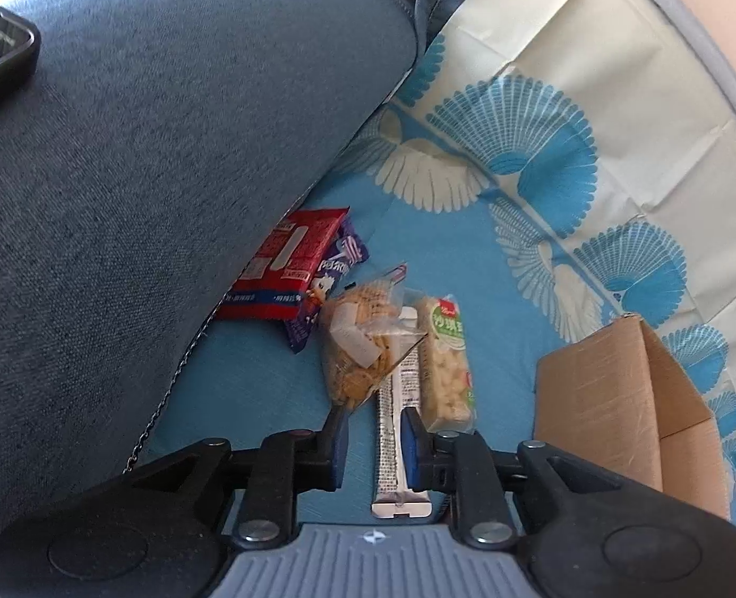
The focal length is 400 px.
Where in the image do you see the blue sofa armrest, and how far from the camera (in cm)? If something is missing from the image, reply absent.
column 151, row 152, 9.6 centimeters
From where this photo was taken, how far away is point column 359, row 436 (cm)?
As far as I can tell, point column 359, row 436 is 25.3 centimeters from the camera.
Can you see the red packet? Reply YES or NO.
YES.
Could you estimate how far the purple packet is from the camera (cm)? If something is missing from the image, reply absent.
The camera sees the purple packet at a depth of 28.6 centimeters.
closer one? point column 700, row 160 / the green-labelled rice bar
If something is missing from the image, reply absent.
Comparing point column 700, row 160 and the green-labelled rice bar, the smaller distance from the camera belongs to the green-labelled rice bar.
